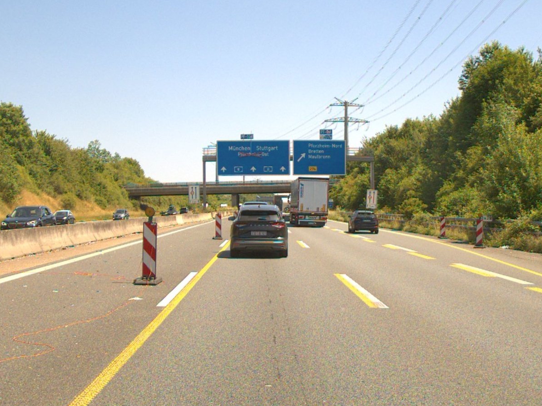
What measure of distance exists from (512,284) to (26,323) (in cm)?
1026

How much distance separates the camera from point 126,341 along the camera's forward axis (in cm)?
837

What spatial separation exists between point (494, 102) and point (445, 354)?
193ft

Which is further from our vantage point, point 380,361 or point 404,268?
point 404,268

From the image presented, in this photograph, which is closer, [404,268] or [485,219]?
[404,268]

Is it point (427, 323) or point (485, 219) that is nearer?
point (427, 323)

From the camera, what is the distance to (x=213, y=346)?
26.6ft

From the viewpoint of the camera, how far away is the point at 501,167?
36955mm

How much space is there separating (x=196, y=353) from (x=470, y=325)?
406 cm

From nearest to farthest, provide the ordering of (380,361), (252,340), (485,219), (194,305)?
(380,361) → (252,340) → (194,305) → (485,219)

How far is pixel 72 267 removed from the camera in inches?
713

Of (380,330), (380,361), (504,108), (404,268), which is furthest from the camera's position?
(504,108)

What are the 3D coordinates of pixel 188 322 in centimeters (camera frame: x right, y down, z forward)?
(-111, 153, 985)

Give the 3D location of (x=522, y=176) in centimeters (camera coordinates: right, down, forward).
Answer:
(1233, -123, 3583)

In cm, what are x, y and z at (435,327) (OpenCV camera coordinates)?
(215, 155, 960)

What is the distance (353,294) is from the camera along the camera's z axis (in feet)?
42.6

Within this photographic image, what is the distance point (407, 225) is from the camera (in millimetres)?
55226

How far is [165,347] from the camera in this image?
807 cm

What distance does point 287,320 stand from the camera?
9.99 metres

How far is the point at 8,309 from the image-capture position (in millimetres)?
10758

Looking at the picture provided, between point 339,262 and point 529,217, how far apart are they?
592 inches

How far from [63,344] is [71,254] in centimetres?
1555

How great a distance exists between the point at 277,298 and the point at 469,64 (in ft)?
194
